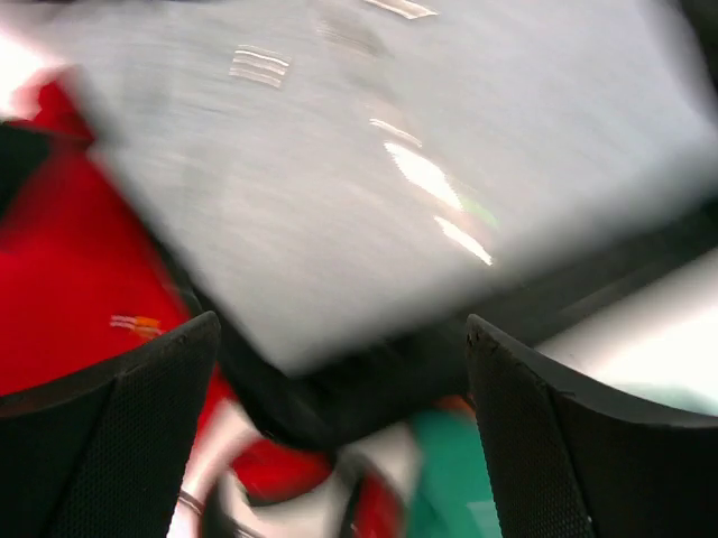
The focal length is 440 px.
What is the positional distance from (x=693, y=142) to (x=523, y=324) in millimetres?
151

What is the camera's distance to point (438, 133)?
0.304 m

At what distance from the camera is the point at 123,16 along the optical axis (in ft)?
1.306

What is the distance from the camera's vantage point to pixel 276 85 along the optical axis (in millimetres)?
331

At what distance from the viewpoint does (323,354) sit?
0.333 metres

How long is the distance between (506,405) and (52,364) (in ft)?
1.540

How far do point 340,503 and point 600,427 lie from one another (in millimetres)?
344

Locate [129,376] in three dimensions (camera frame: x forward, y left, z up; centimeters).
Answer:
(9.2, 4.8, -2.1)

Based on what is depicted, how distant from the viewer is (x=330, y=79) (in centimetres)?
32.1

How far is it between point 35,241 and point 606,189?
49.3 centimetres

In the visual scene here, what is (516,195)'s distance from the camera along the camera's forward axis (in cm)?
29.1

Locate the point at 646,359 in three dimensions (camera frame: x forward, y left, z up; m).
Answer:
(0.360, -0.238, -0.069)

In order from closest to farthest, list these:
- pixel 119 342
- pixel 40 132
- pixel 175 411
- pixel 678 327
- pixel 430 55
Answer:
pixel 175 411 → pixel 40 132 → pixel 430 55 → pixel 678 327 → pixel 119 342

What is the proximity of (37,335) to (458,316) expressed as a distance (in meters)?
0.407

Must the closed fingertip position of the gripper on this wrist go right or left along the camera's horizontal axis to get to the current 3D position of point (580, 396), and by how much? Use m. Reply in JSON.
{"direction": "right", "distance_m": 0.047}

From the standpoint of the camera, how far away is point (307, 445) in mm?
307

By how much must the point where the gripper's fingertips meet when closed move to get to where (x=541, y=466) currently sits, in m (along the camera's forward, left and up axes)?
(-0.063, -0.043, -0.022)

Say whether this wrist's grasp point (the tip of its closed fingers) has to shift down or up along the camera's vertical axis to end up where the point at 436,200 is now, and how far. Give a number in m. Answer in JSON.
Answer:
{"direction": "up", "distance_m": 0.069}

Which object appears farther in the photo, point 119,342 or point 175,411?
point 119,342

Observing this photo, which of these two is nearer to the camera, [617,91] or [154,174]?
[617,91]

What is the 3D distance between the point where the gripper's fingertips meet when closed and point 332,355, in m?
0.188

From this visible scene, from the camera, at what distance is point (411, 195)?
30.9cm

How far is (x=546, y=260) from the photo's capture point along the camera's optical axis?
0.952 ft

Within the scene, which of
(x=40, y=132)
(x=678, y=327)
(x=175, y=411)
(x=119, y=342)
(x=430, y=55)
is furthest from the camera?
(x=119, y=342)

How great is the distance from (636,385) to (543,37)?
11.12 inches

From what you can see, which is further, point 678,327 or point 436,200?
point 678,327

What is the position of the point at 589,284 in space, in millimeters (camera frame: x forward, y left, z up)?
(276, -146, -5)
